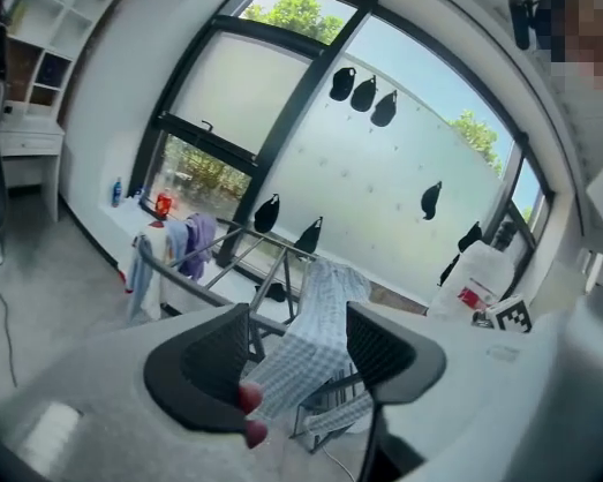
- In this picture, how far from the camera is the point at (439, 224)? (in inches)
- About 41in.
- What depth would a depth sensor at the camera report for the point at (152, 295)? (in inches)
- 18in, roughly.
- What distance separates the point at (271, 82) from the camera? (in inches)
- Somewhere near 31in.
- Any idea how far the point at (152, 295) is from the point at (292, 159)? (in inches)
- I get 37in.
